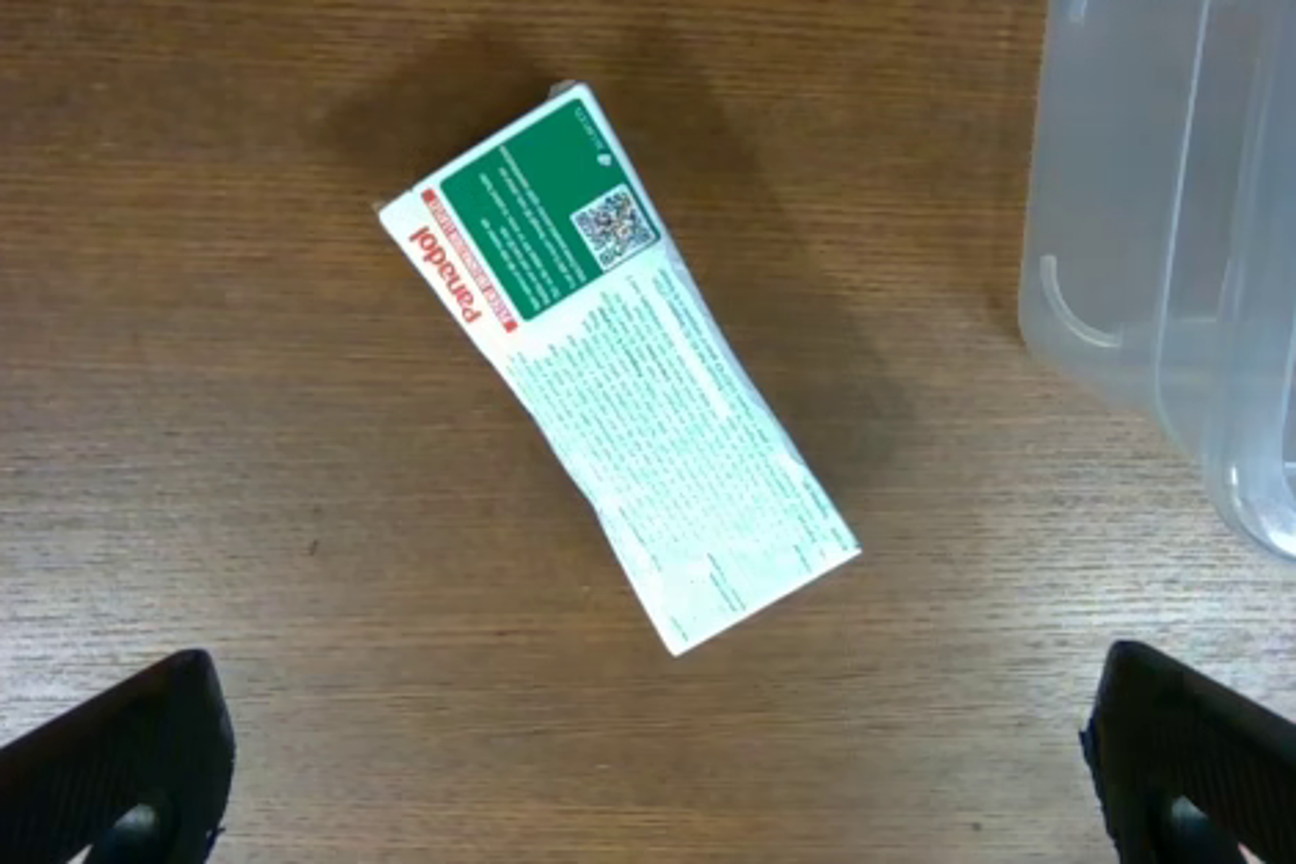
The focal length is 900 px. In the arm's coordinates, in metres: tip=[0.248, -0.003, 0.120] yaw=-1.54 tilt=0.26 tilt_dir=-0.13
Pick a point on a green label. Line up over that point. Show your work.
Green label: at (546, 202)
Where the gripper would land: (645, 442)
Offset right in the picture ≈ -0.020 m
Offset up in the picture ≈ 0.052 m
Picture right, in the arm's axes = (cos(yaw), sin(yaw)) = (cos(-1.54), sin(-1.54)) = (0.031, -1.000)
Picture up, in the arm's axes = (-sin(yaw), cos(yaw)) = (1.000, 0.031)
Move = offset right × picture right + offset up × picture up = -0.020 × (0.031, -1.000) + 0.052 × (1.000, 0.031) = (0.051, 0.022) m
Goal = tip + move = (0.248, -0.003) + (0.051, 0.022) = (0.299, 0.019) m
Distance to move = √(0.051² + 0.022²) = 0.056 m
Already lined up (within 0.02 m)? 0.056 ≥ 0.02, so no
